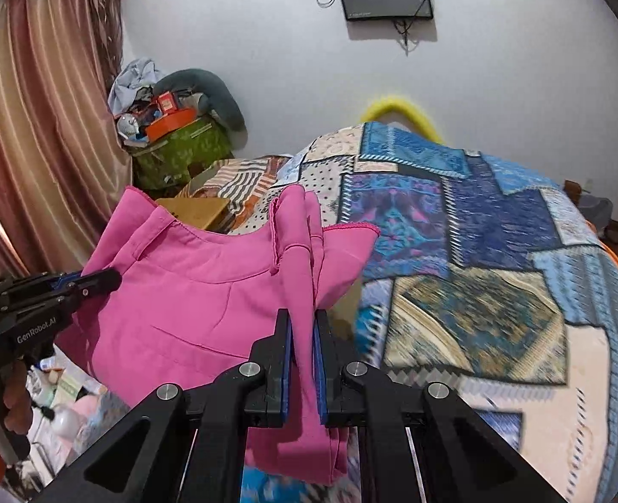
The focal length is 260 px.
Input: please estimate depth for the point at <329, 117>
(Unit: inches)
Output: Roughly 49.0 inches.
Input: Is the point at <476, 81> more remote from the camera than the point at <294, 45>? (yes/no)
Output: No.
Input: Estimate depth: the point at <86, 193>. (Unit: inches)
Output: Roughly 41.1 inches.
Input: please estimate depth for the point at <408, 80>
(Unit: inches)
Output: Roughly 38.6 inches.
Input: Say which is nearer to the lens: the point at <285, 443> or the point at <105, 249>.
Output: The point at <285, 443>.
Input: how far between the point at <86, 193> and the point at <105, 249>
(Unit: inches)
Output: Roughly 55.2 inches.
